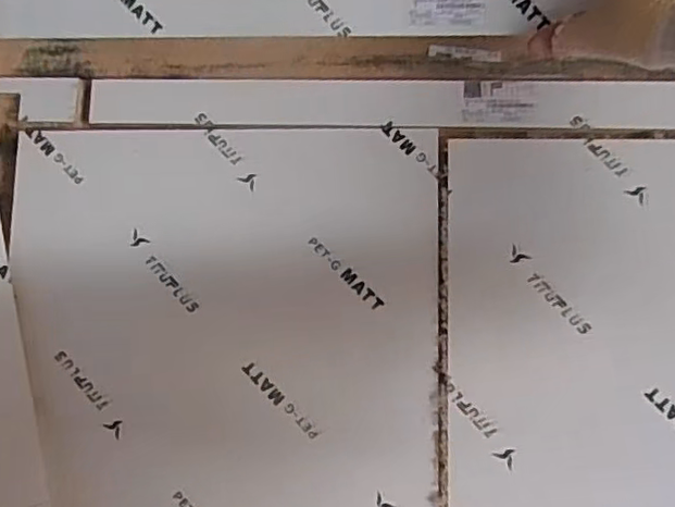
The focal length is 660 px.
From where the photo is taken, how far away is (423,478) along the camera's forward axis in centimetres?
50.0

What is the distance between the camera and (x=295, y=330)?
52.0cm

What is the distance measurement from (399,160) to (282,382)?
0.20m

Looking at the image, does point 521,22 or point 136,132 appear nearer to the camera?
point 521,22

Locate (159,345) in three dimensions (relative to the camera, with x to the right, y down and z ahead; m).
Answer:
(-0.143, 0.073, 0.523)

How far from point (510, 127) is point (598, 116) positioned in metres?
0.07

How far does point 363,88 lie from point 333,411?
0.26 meters

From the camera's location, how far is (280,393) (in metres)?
0.51

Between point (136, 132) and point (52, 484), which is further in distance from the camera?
point (136, 132)

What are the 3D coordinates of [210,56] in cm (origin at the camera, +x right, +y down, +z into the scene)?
(-11.1, -17.2, 57.1)

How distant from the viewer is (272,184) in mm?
533

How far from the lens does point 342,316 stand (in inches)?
20.44

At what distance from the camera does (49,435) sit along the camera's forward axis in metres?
0.50

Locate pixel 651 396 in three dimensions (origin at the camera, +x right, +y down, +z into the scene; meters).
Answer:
(0.230, 0.105, 0.497)

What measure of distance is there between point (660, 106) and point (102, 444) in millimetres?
498

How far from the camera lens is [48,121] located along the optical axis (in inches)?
21.68

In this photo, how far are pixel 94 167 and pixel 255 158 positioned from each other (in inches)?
5.38

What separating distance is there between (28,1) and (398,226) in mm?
359

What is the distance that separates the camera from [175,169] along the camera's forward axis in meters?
0.54

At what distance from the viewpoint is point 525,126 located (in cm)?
53.1
